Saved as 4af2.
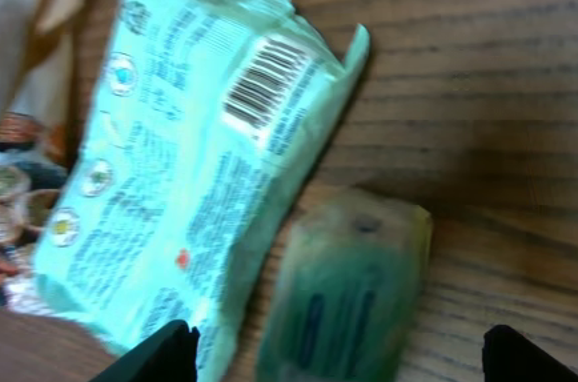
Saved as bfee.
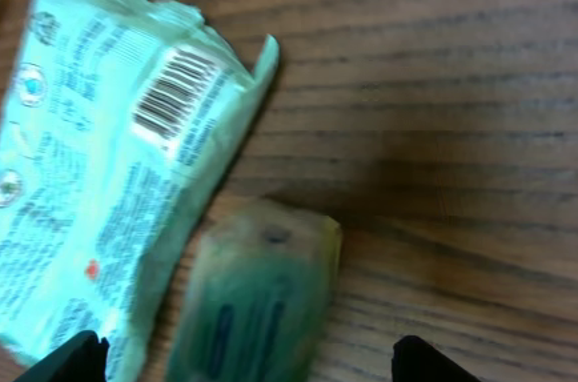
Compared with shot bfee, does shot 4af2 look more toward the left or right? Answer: left
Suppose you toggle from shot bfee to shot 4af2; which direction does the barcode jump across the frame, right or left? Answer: right
